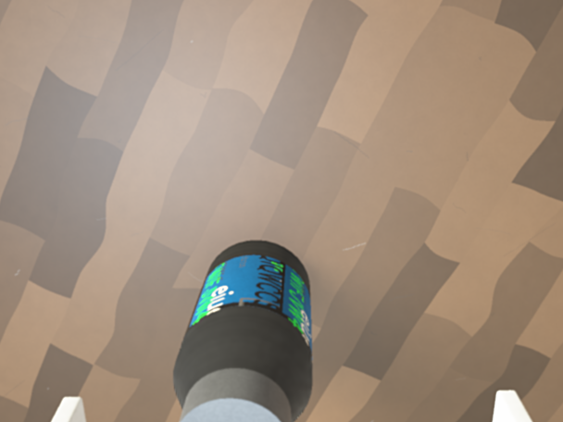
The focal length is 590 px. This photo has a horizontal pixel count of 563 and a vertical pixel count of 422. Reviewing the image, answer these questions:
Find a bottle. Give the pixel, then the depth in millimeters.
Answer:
[247, 344], 166 millimeters

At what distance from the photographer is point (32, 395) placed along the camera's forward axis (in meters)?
0.26

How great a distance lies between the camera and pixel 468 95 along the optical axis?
0.687 ft

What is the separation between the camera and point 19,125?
21.9cm

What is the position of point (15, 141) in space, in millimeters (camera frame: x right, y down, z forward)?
(-99, -26, 221)

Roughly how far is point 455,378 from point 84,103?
0.607ft

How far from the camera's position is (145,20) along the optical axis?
205mm

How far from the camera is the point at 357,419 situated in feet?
0.84

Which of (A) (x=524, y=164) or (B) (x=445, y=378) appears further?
(B) (x=445, y=378)

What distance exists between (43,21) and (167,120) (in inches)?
2.10

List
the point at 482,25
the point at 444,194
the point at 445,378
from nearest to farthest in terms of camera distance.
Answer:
the point at 482,25 → the point at 444,194 → the point at 445,378

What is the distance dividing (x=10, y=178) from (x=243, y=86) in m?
0.10

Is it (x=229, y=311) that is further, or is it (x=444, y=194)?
(x=444, y=194)

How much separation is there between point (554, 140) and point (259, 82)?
109 millimetres

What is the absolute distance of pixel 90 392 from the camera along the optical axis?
0.844ft

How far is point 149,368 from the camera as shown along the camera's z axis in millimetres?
252

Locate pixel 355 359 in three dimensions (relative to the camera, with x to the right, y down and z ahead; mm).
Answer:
(31, 62, 247)

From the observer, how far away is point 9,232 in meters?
0.23
